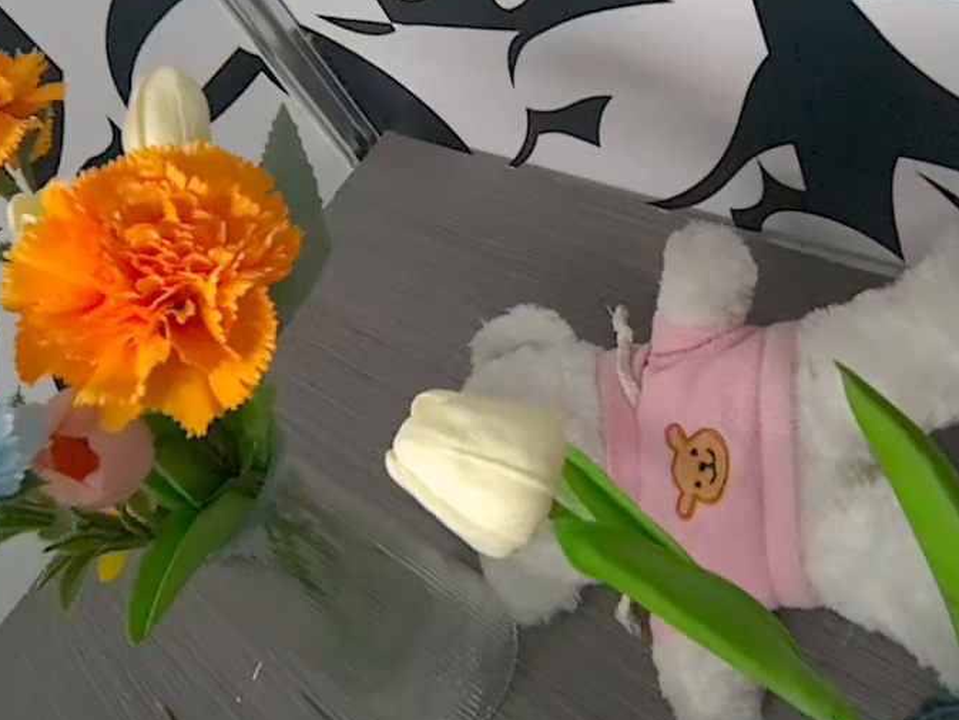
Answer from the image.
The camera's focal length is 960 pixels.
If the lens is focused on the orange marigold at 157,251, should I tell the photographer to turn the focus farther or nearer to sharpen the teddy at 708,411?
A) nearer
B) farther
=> B
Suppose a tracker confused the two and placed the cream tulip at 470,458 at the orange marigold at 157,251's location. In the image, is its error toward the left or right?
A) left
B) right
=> A
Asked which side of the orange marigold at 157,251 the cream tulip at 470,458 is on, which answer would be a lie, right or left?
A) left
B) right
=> A
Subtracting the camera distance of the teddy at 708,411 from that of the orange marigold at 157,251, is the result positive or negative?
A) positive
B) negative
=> B
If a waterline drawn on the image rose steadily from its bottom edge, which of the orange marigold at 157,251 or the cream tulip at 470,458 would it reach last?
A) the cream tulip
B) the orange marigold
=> B
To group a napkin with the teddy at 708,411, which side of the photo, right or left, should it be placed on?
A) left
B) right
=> B
